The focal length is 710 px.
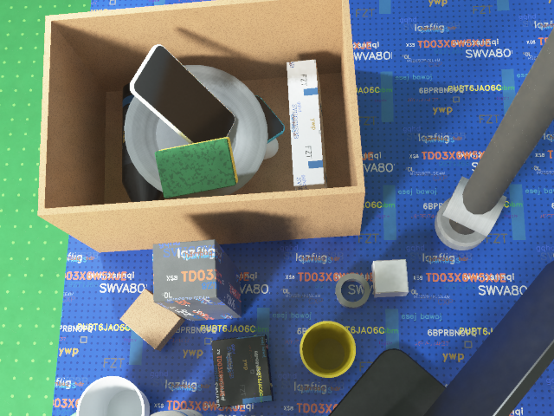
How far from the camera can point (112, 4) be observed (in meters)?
1.147

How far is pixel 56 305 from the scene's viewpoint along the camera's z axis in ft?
6.084

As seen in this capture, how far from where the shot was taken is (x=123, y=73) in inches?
41.19

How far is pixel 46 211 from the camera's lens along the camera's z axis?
831mm

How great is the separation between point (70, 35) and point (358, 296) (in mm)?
523

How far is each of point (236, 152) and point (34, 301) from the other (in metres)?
1.099

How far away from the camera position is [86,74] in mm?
1021

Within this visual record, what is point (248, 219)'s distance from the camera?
2.951ft

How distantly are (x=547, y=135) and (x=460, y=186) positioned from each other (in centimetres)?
23.1

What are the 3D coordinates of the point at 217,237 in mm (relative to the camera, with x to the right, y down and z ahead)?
(-82, 40, 984)

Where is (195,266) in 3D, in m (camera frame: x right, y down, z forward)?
(-0.093, 0.066, 0.811)

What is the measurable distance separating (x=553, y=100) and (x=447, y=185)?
371mm

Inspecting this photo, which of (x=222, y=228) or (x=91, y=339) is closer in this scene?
(x=222, y=228)

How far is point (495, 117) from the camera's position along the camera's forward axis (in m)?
1.044

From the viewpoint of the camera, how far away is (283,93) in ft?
3.541

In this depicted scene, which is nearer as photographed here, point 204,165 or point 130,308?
point 204,165

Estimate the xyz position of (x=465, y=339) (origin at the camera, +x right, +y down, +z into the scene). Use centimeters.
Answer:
(25.5, 17.8, 96.8)

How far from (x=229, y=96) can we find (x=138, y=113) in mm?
129

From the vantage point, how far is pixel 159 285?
80.9 centimetres

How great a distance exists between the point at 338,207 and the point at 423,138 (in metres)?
0.251
